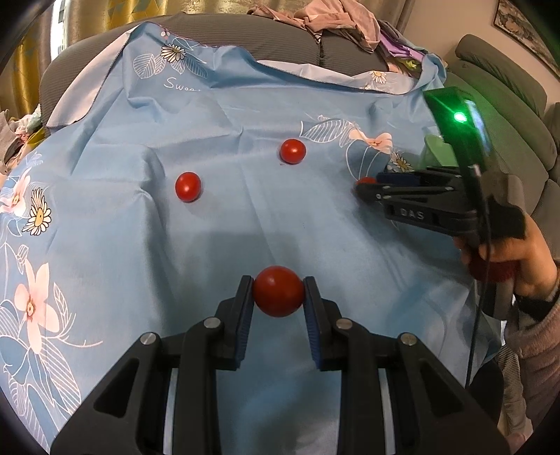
Pixel (x=340, y=322) vs pixel (x=188, y=372): is the first one nearer the camera? True or false?
false
what depth is pixel (x=389, y=243) at
208 mm
Can you tell me which is farther away, pixel (x=427, y=367) or pixel (x=173, y=183)?
pixel (x=173, y=183)
Tell me the distance from the viewpoint to pixel (x=299, y=192).
228 mm
i need the depth for pixel (x=376, y=235)
212 mm
Estimate the true distance between pixel (x=173, y=183) and pixel (x=188, y=372).
194 mm
